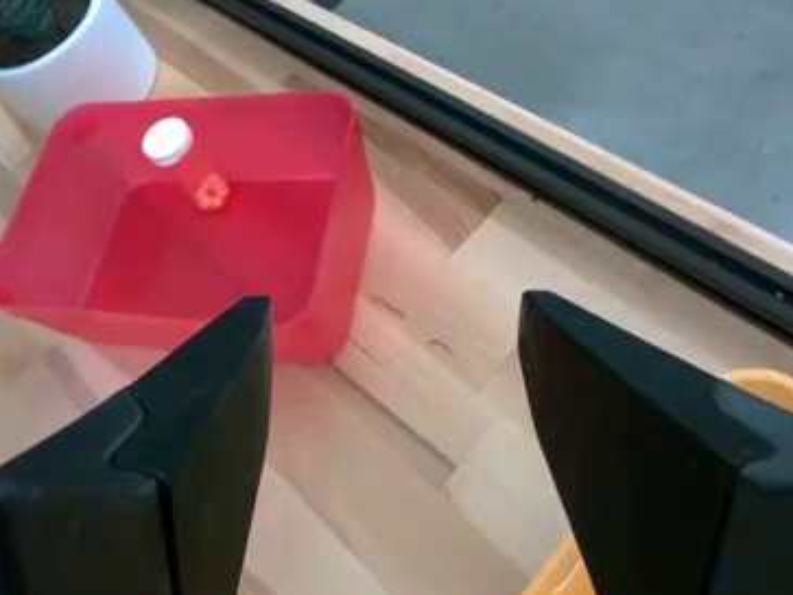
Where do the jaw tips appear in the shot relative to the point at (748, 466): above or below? above
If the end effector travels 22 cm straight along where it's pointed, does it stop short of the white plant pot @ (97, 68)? yep
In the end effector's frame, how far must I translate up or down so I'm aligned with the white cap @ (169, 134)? 3.9 cm down
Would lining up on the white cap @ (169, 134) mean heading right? nope
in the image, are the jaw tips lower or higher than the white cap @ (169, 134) lower
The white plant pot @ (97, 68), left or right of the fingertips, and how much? 16.9 cm to the left
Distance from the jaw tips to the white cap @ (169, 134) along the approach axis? 27.2 cm
